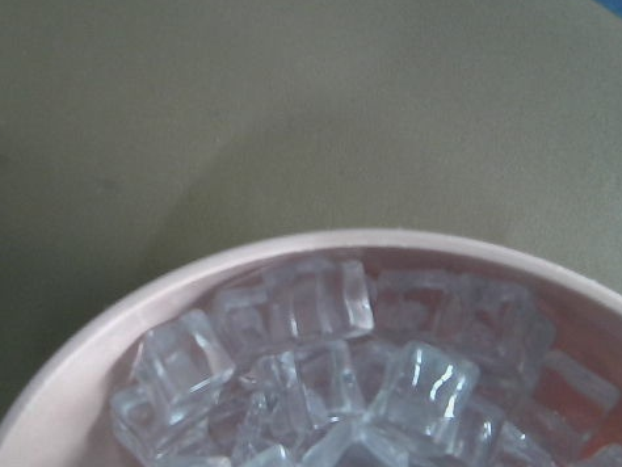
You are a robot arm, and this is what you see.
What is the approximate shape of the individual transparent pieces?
The transparent pieces are roughly cube-shaped.
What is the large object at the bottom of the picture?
It is a pale pink bowl filled with clear pieces.
Depth to the spot at (558, 72), please.
22.0 cm
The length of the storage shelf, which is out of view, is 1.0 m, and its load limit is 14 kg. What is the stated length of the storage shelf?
The stated length of the storage shelf is 1.0 m.
I need to know: is the large round pink bowl at (51, 446) over 10 cm from the camera? Answer yes or no.
yes
Is the spot at (306, 213) nearer to the point the photo was taken from than the spot at (614, 388)? Answer yes or no.
no
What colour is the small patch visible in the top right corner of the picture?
Blue.
